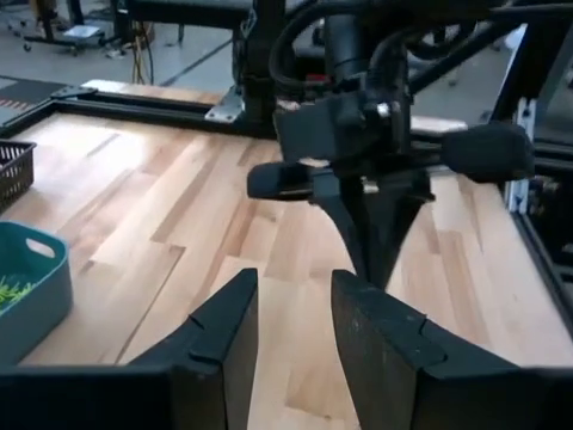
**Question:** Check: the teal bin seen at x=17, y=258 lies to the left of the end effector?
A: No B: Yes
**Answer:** B

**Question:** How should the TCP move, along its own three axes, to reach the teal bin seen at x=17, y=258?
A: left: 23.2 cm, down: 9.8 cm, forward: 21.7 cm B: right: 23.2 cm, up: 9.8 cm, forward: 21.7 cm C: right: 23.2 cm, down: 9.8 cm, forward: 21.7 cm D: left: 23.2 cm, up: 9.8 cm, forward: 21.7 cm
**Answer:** A

